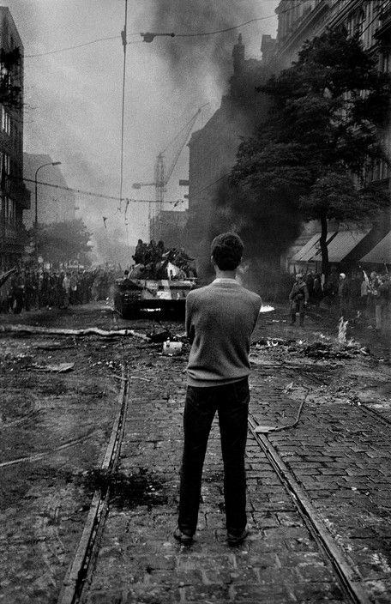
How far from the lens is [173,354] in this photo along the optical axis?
43.4 feet

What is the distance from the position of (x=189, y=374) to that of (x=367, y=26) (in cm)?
3604

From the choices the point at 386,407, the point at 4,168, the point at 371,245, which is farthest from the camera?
the point at 4,168

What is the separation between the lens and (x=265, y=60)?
63156 millimetres

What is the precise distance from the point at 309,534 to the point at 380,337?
14450 millimetres

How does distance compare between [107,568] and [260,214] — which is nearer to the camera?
[107,568]

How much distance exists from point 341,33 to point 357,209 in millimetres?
9546

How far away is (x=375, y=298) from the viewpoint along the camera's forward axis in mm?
22219

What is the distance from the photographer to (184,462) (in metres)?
4.00

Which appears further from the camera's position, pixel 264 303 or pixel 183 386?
pixel 264 303

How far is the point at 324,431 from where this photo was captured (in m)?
7.05

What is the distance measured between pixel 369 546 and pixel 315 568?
503 millimetres

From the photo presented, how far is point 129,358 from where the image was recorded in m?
12.8

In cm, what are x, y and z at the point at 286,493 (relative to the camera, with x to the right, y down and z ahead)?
(70, 148, 495)

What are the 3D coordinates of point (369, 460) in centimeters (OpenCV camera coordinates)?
(161, 146, 592)

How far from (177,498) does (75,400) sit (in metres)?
4.20

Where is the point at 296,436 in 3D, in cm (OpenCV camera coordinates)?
(106, 141, 676)

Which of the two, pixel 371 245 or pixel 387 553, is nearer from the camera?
pixel 387 553

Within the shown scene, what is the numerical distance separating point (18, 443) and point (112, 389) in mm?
3076

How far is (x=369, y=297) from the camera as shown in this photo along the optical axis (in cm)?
2419

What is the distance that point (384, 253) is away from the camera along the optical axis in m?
27.5

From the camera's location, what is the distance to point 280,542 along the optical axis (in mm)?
4051

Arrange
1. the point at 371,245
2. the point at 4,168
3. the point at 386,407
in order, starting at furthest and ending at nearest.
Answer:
the point at 4,168
the point at 371,245
the point at 386,407
